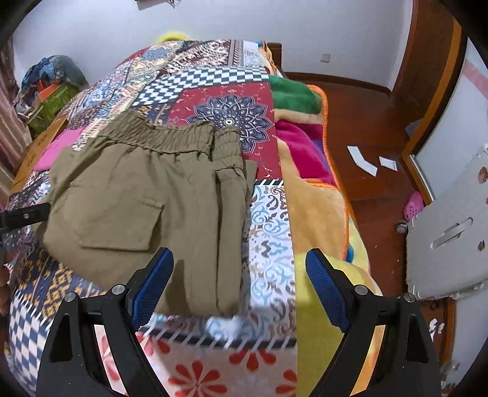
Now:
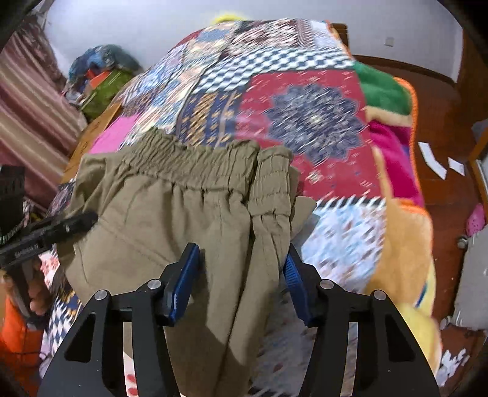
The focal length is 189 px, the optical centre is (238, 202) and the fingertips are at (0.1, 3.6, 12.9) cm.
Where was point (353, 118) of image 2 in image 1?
[261, 119]
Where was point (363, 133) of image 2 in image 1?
[270, 130]
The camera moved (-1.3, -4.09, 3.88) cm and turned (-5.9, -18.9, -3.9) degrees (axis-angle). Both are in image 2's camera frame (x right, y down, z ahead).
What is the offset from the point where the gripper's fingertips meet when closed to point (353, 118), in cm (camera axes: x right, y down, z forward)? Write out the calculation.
In image 1: (261, 119)
Lens distortion: too large to triangulate
Depth ≈ 17.5 cm
Right of the camera ≈ 13.4 cm
Down from the camera ≈ -9.8 cm
Offset = (right, down, depth) − fingertips = (13.4, -9.8, 17.5) − (0.1, 3.6, 12.9) = (13.3, -13.4, 4.6) cm
Between the fingers? no
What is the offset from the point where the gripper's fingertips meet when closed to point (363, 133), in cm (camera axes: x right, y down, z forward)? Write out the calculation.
In image 1: (270, 130)
Lens distortion: too large to triangulate
Depth ≈ 16.9 cm
Right of the camera ≈ 14.2 cm
Down from the camera ≈ -7.8 cm
Offset = (right, down, depth) − fingertips = (14.2, -7.8, 16.9) − (0.1, 3.6, 12.9) = (14.1, -11.4, 4.0) cm
Between the fingers? no
